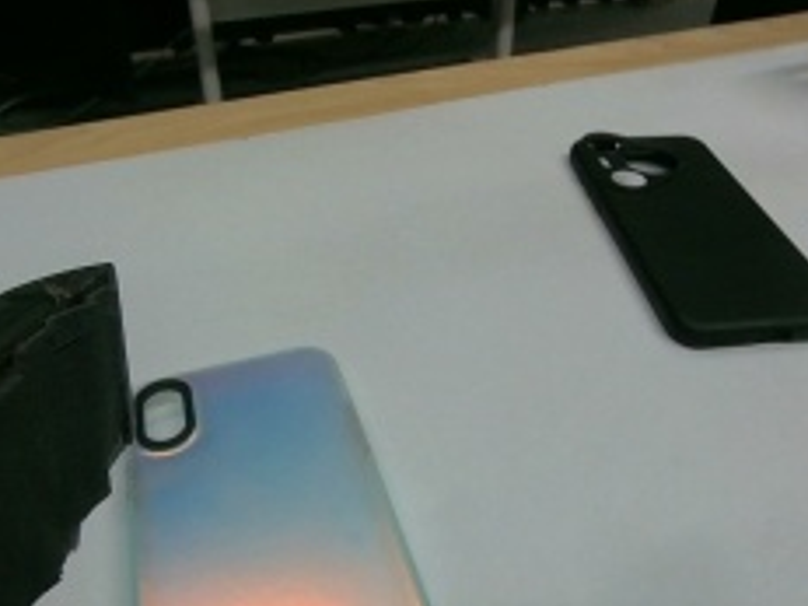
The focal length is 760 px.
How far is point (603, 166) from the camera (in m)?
0.393
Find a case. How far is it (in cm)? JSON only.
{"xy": [274, 541], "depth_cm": 21.7}
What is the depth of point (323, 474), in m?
0.238
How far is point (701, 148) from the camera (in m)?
0.412
